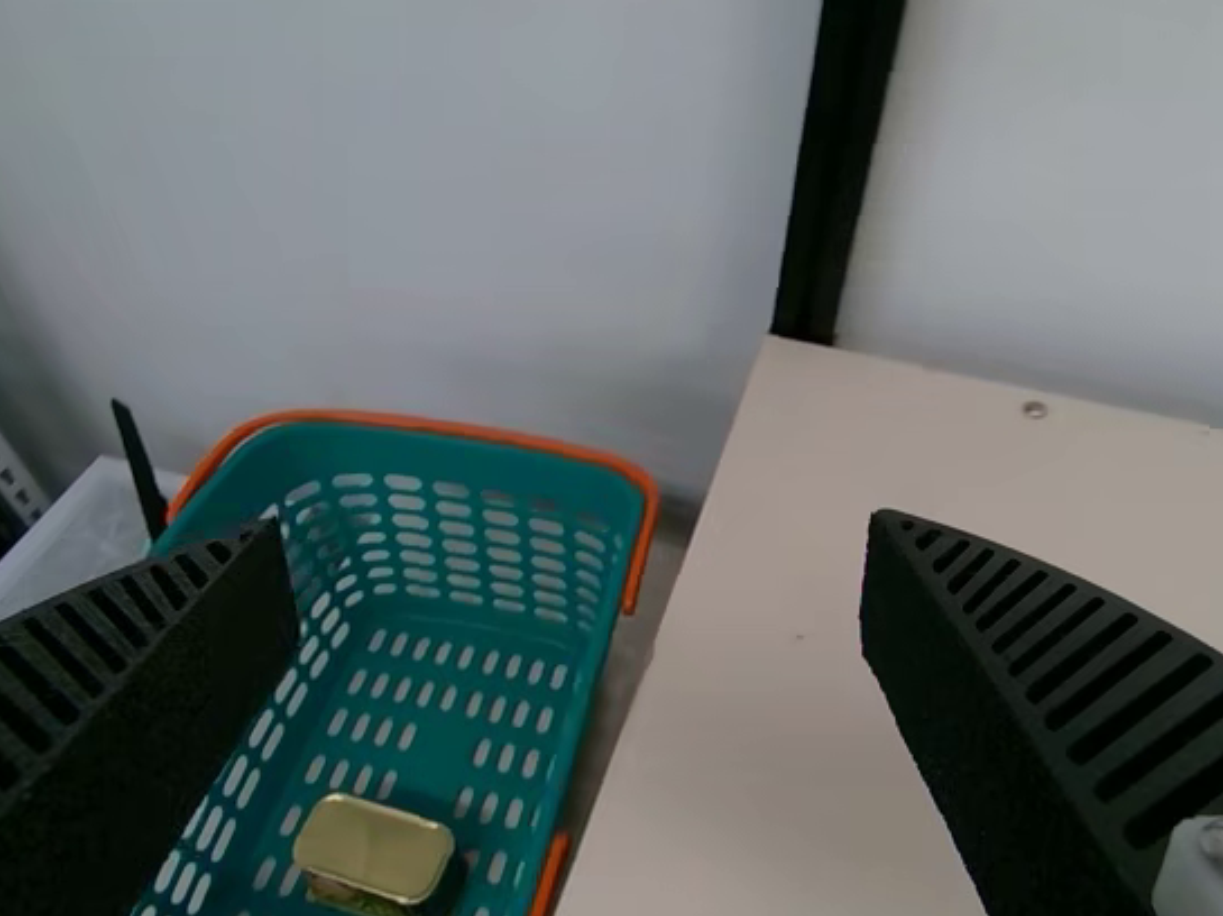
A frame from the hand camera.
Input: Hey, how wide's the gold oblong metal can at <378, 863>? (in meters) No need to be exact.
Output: About 0.06m.
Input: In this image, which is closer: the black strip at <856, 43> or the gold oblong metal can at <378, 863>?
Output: The black strip is closer.
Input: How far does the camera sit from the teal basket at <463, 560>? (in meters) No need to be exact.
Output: I'd say 0.64m.
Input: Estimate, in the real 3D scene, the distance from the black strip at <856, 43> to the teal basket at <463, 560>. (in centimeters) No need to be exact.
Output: Estimated: 41cm.
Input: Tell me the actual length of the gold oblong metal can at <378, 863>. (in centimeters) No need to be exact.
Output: Roughly 10cm.
